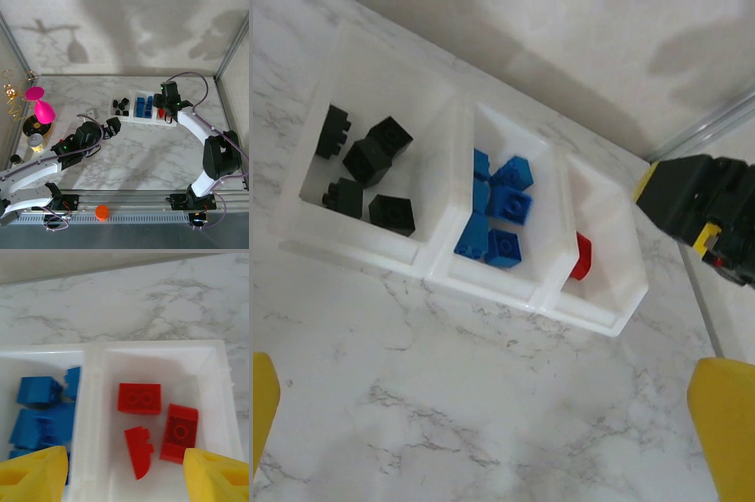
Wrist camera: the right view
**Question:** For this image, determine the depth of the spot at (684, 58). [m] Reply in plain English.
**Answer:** The z-distance from the camera to the spot at (684, 58) is 0.637m.

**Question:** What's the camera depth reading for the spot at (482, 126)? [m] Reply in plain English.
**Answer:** The camera depth at the spot at (482, 126) is 0.410m.

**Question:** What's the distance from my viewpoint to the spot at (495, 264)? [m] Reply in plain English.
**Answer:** The estimated depth of the spot at (495, 264) from the camera is 0.409m.

